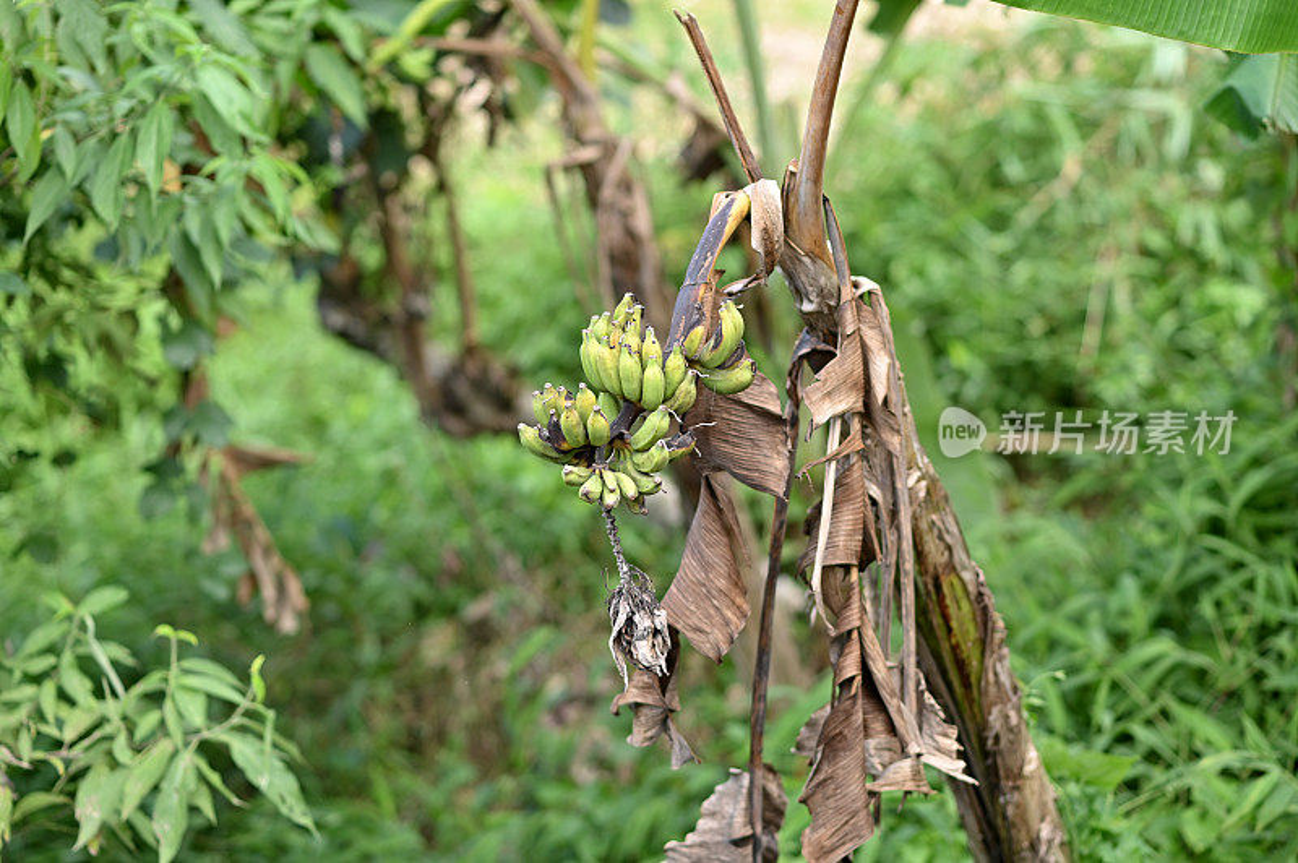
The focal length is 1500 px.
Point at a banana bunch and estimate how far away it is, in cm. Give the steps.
Position in the image: (633, 403)
Edges: (563, 466), (737, 307)
Apparent span = sqrt((737 - 563)**2 + (466 - 307)**2) = 236 px
Physical span ~ 37.2 cm
Distance from the camera = focal length * physical span / apparent span = 1500 * 37.2 / 236 = 236.4 cm
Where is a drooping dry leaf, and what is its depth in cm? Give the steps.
Position in the image: (711, 575)
Edges: (706, 656), (717, 476)
Apparent span = sqrt((717 - 706)**2 + (656 - 476)**2) = 180 px
Physical span ~ 30.6 cm
Distance from the camera = focal length * physical span / apparent span = 1500 * 30.6 / 180 = 255.0 cm
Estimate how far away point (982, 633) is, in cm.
282.1
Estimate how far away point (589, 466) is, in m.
2.388
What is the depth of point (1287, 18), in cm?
259.1
